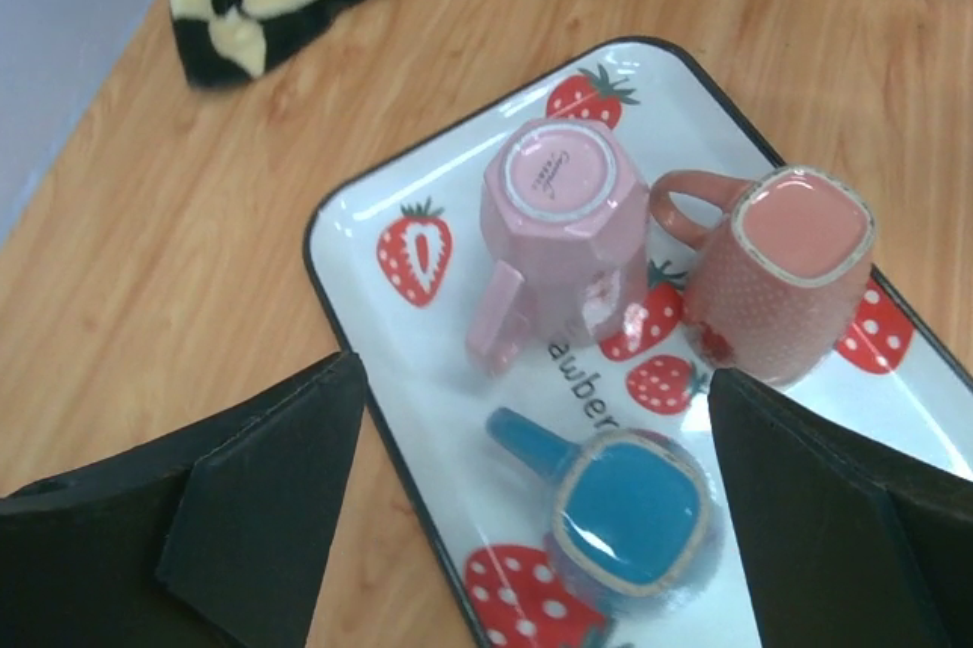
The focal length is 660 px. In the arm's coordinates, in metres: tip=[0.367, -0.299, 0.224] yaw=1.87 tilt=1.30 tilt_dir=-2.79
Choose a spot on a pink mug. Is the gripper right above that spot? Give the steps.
Pink mug: at (774, 292)
Going straight down, the gripper lands at: (581, 450)
Offset right in the picture ≈ 0.076 m
Offset up in the picture ≈ 0.062 m
Picture right, in the arm's axes = (cos(yaw), sin(yaw)) = (cos(1.87), sin(1.87)) = (-0.295, 0.956)
Picture up, in the arm's axes = (-sin(yaw), cos(yaw)) = (-0.956, -0.295)
Move = offset right × picture right + offset up × picture up = 0.076 × (-0.295, 0.956) + 0.062 × (-0.956, -0.295) = (-0.082, 0.054) m
Goal = tip + move = (0.367, -0.299) + (-0.082, 0.054) = (0.285, -0.245) m
Length of the move = √((-0.082)² + 0.054²) = 0.098 m
Lined up (within 0.02 m)? 0.098 ≥ 0.02, so no
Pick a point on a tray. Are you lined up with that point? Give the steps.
Tray: at (898, 394)
Going straight down, the gripper lands at: (581, 450)
Offset right in the picture ≈ 0.148 m
Offset up in the picture ≈ 0.044 m
Picture right, in the arm's axes = (cos(yaw), sin(yaw)) = (cos(1.87), sin(1.87)) = (-0.295, 0.956)
Picture up, in the arm's axes = (-sin(yaw), cos(yaw)) = (-0.956, -0.295)
Move = offset right × picture right + offset up × picture up = 0.148 × (-0.295, 0.956) + 0.044 × (-0.956, -0.295) = (-0.086, 0.129) m
Goal = tip + move = (0.367, -0.299) + (-0.086, 0.129) = (0.281, -0.170) m
Length of the move = √((-0.086)² + 0.129²) = 0.155 m
Lined up (within 0.02 m)? 0.155 ≥ 0.02, so no
